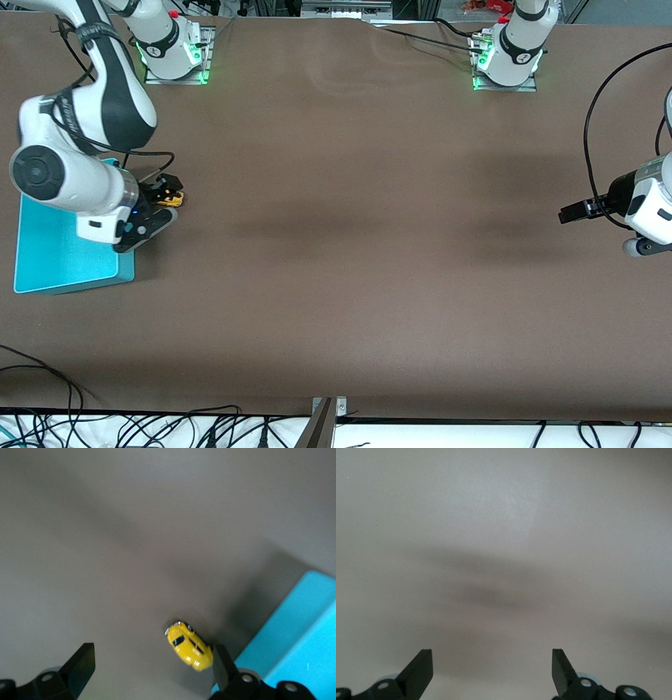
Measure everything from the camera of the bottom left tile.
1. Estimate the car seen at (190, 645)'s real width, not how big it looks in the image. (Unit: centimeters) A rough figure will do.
5 centimeters
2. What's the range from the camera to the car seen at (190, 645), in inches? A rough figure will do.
14 inches
